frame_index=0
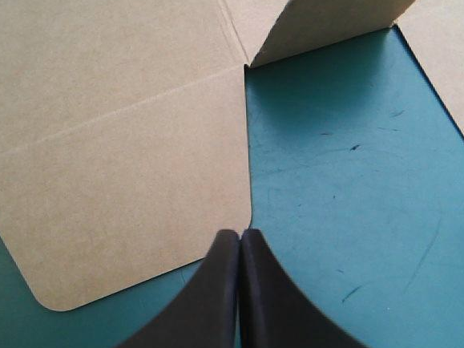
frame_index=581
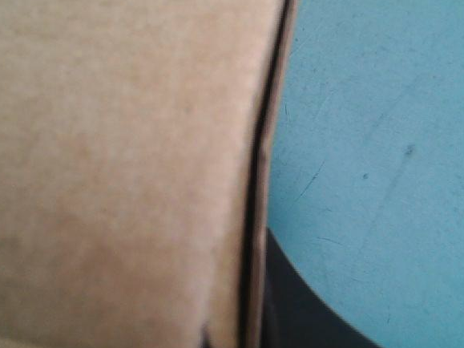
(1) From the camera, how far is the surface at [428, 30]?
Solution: ~29.3 centimeters
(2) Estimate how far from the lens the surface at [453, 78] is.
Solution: ~29.2 centimeters
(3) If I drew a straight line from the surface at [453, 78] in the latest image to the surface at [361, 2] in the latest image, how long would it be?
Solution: ~8.9 centimeters
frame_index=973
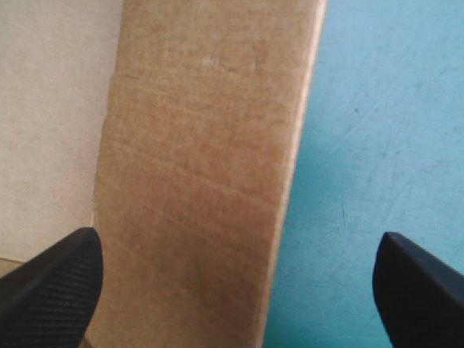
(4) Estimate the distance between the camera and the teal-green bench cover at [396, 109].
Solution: ~20.6 centimeters
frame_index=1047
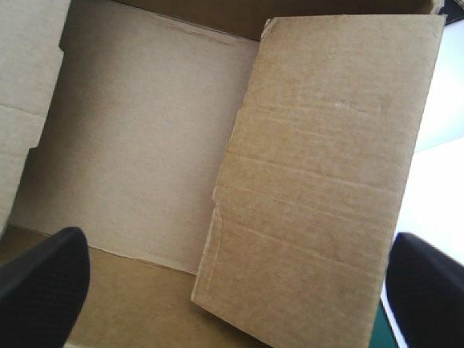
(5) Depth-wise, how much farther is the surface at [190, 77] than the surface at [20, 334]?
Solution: ~20.0 centimeters
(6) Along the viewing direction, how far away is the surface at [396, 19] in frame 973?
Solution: ~20.0 centimeters
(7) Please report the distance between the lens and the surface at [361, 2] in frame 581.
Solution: ~29.6 centimeters
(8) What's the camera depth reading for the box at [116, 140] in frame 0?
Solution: ~23.2 centimeters
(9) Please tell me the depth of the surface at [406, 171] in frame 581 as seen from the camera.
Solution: ~29.3 centimeters
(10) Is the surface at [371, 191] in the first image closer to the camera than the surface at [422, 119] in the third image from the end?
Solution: yes
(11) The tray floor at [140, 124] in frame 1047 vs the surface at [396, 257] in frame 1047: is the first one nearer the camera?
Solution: no
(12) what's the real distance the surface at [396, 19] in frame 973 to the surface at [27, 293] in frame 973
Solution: ~20.0 centimeters
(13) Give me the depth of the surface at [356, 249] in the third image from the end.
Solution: ~29.4 centimeters
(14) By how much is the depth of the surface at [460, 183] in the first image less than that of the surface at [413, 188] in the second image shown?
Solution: 7.9 centimeters
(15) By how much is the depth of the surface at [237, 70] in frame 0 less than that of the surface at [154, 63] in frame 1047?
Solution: 4.9 centimeters
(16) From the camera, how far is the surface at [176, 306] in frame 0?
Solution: ~8.0 centimeters
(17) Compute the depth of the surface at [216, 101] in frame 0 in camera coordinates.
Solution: ~23.5 centimeters
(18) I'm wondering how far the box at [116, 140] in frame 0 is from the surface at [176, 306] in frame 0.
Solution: ~16.9 centimeters
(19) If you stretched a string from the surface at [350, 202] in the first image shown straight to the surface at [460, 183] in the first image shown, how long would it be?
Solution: ~5.9 centimeters
